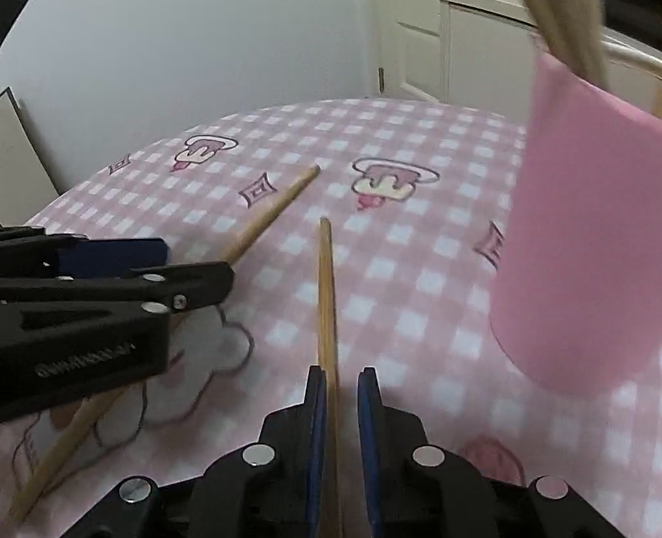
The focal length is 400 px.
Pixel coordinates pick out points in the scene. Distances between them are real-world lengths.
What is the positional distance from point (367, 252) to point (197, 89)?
142.9cm

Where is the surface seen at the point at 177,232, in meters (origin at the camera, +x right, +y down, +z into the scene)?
(-0.090, -0.022, 0.222)

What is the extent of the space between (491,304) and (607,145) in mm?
97

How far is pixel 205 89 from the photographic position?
4.456 ft

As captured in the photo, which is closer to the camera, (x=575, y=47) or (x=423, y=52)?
(x=575, y=47)

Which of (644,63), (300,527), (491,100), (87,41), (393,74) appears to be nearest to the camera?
(300,527)

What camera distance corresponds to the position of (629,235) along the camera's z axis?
0.254 ft

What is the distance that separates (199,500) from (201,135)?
0.305 metres

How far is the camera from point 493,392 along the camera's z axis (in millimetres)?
135

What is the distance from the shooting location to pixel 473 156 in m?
0.239

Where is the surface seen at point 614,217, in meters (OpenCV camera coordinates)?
(0.068, -0.013, 0.078)

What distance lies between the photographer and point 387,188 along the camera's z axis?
22.5cm

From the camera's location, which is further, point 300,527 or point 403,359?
point 403,359

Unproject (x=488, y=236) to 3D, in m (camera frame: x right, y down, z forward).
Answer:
(0.079, -0.017, 0.190)

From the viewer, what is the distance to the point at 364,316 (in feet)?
0.548

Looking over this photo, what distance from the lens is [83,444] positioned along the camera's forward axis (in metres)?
0.135

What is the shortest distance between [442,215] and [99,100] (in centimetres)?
145.1

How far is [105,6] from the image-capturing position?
976mm

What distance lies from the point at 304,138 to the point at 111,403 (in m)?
0.215

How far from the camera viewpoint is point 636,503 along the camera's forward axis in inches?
3.63

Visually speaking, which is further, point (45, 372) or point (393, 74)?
point (393, 74)

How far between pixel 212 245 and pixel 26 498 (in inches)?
6.39

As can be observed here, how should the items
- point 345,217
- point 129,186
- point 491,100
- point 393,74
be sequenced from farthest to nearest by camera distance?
point 393,74 > point 491,100 > point 129,186 > point 345,217
